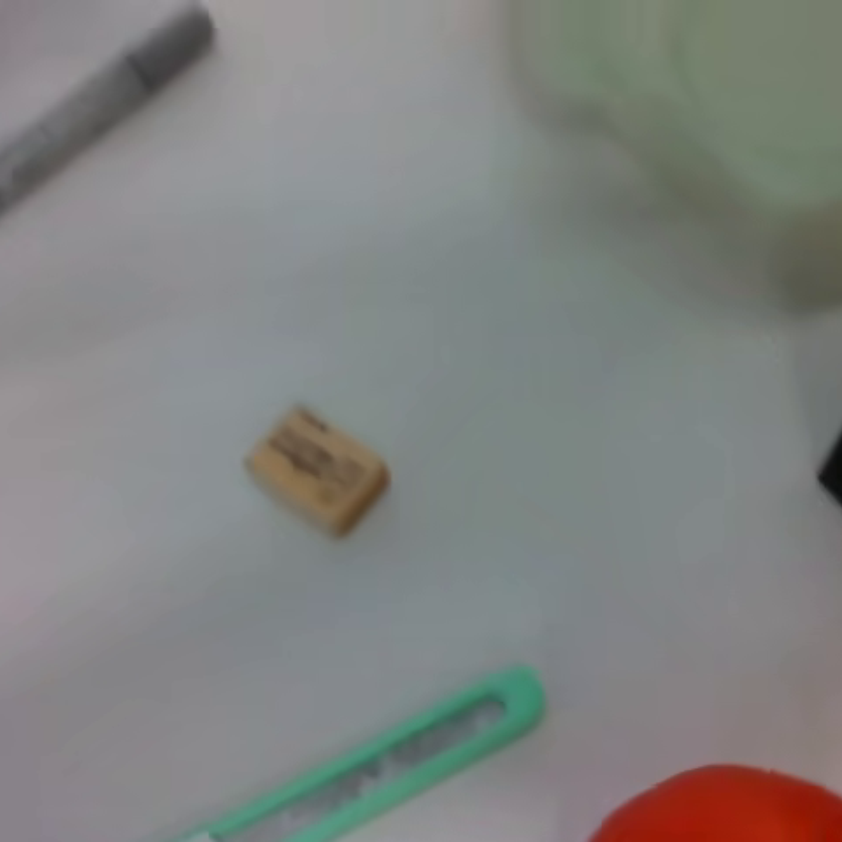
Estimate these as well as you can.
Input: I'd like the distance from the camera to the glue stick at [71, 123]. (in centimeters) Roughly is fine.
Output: The glue stick at [71, 123] is at a depth of 34 cm.
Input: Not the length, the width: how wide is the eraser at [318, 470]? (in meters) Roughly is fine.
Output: Edge to edge, the eraser at [318, 470] spans 0.03 m.
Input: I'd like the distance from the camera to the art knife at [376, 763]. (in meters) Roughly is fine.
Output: The art knife at [376, 763] has a depth from the camera of 0.26 m.
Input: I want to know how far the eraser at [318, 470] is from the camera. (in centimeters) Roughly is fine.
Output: The eraser at [318, 470] lies at roughly 29 cm from the camera.
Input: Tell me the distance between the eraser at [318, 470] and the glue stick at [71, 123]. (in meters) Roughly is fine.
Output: The direct distance between the eraser at [318, 470] and the glue stick at [71, 123] works out to 0.15 m.
